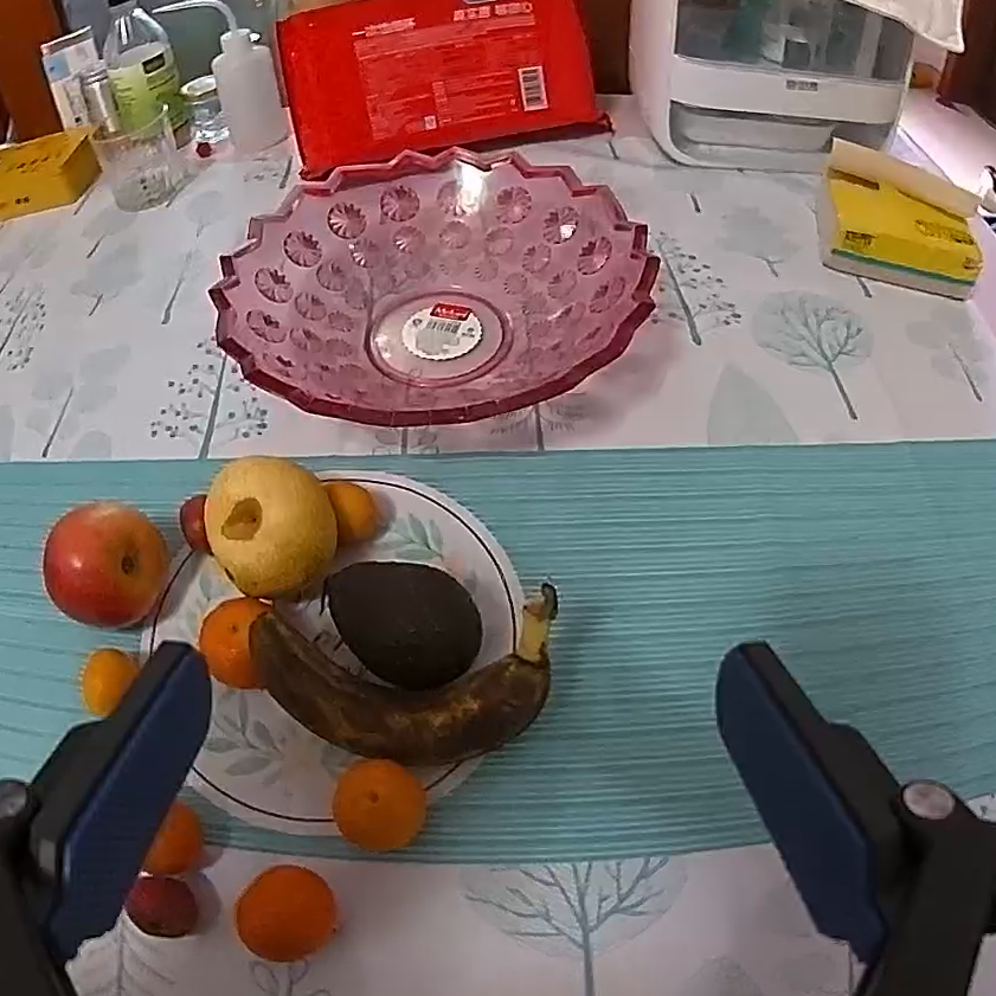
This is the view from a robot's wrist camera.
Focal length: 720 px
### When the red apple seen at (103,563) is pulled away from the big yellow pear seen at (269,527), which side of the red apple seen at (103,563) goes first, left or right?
left

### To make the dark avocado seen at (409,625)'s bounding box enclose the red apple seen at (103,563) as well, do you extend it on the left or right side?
left

